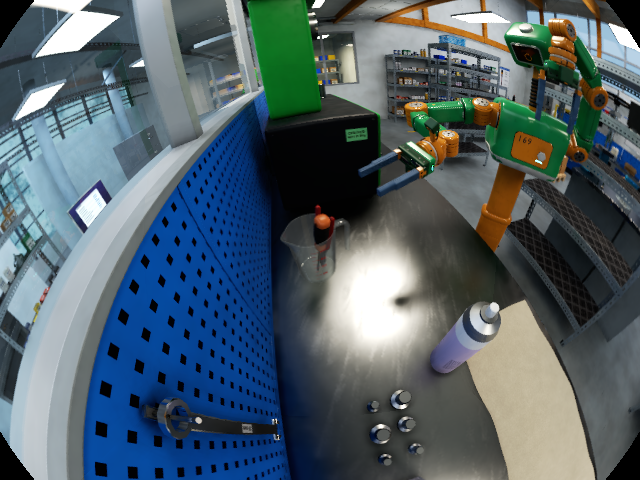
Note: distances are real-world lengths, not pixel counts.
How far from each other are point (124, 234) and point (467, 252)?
0.75 meters

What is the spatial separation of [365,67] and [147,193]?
5745 mm

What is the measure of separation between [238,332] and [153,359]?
0.19 m

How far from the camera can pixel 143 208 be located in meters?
0.16

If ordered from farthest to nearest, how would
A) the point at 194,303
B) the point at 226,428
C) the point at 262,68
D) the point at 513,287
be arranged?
the point at 262,68, the point at 513,287, the point at 194,303, the point at 226,428

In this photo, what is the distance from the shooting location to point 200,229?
252mm

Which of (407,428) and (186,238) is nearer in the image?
(186,238)

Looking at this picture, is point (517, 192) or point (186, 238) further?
point (517, 192)

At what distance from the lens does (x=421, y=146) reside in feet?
1.37

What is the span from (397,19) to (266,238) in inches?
238.01

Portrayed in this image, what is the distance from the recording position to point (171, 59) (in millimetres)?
229

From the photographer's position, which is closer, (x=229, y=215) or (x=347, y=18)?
(x=229, y=215)

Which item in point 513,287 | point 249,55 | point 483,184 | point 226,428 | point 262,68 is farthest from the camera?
point 483,184

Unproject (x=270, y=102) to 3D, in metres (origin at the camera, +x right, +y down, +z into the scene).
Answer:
(-0.162, -0.451, 0.630)

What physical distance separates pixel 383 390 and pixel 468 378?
188 millimetres

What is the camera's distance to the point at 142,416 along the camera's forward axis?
0.08 metres

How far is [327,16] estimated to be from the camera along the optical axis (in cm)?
297.3

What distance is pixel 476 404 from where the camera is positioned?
28.9cm

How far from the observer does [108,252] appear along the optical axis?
0.12 metres

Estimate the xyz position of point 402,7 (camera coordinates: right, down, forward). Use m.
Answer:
(1.453, -4.094, 2.224)

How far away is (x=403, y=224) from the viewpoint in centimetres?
70.9

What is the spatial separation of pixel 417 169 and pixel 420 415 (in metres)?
0.49

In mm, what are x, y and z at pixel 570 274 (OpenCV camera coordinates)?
(2039, 281, 983)
